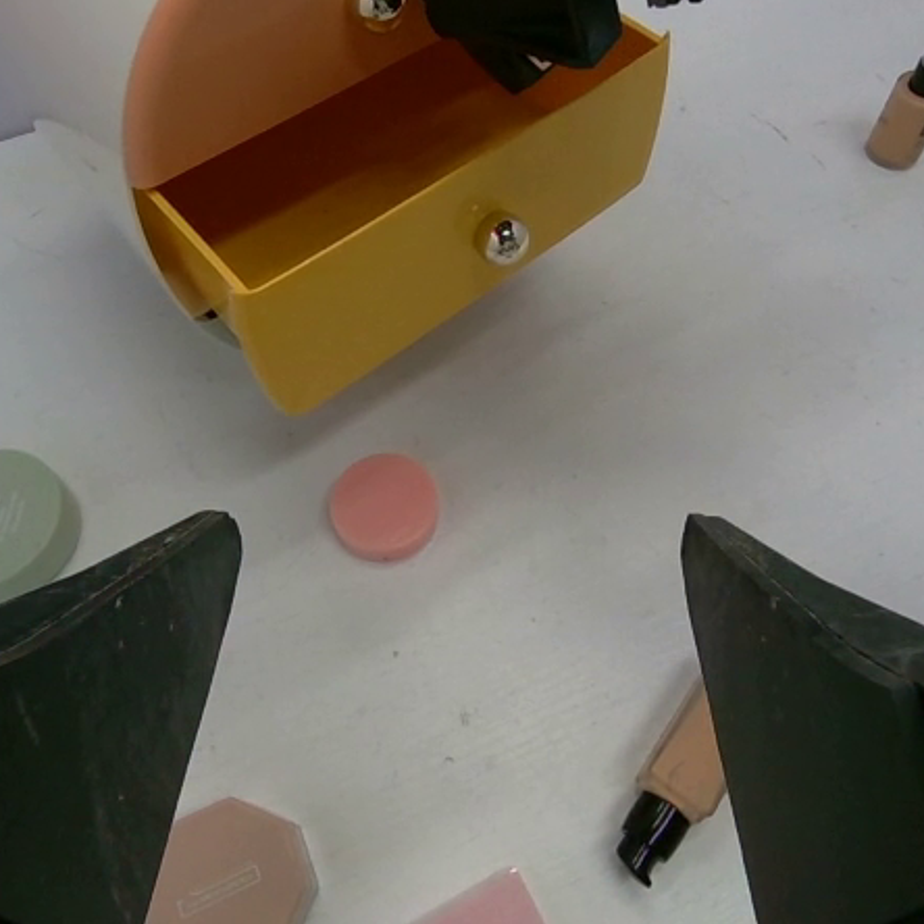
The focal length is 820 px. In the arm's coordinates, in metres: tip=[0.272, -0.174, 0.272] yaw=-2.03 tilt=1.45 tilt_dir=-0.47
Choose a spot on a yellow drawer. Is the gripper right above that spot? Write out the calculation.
Yellow drawer: pixel (327, 219)
Spot straight below the gripper: (463, 781)
Offset right in the picture ≈ -0.069 m
Offset up in the picture ≈ 0.232 m
Picture right, in the arm's axes = (cos(yaw), sin(yaw)) = (cos(-2.03), sin(-2.03)) = (-0.443, -0.896)
Picture up, in the arm's axes = (-sin(yaw), cos(yaw)) = (0.896, -0.443)
Move = offset right × picture right + offset up × picture up = -0.069 × (-0.443, -0.896) + 0.232 × (0.896, -0.443) = (0.238, -0.041) m
Target = tip + move = (0.272, -0.174) + (0.238, -0.041) = (0.510, -0.215) m
Length of the move = √(0.238² + (-0.041)²) = 0.242 m
Lined up (within 0.02 m)? 0.242 ≥ 0.02, so no
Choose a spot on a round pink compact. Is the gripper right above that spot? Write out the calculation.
Round pink compact: pixel (383, 500)
Spot straight below the gripper: (463, 781)
Offset right in the picture ≈ -0.043 m
Offset up in the picture ≈ 0.132 m
Picture right, in the arm's axes = (cos(yaw), sin(yaw)) = (cos(-2.03), sin(-2.03)) = (-0.443, -0.896)
Picture up, in the arm's axes = (-sin(yaw), cos(yaw)) = (0.896, -0.443)
Move = offset right × picture right + offset up × picture up = -0.043 × (-0.443, -0.896) + 0.132 × (0.896, -0.443) = (0.137, -0.020) m
Target = tip + move = (0.272, -0.174) + (0.137, -0.020) = (0.409, -0.194) m
Length of the move = √(0.137² + (-0.020)²) = 0.138 m
Lined up (within 0.02 m)? 0.138 ≥ 0.02, so no
